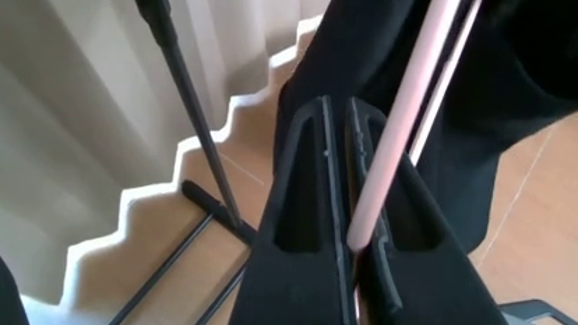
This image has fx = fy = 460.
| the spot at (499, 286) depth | 109.0 centimetres |
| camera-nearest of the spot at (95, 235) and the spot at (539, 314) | the spot at (539, 314) |
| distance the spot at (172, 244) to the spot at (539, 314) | 82.3 centimetres |
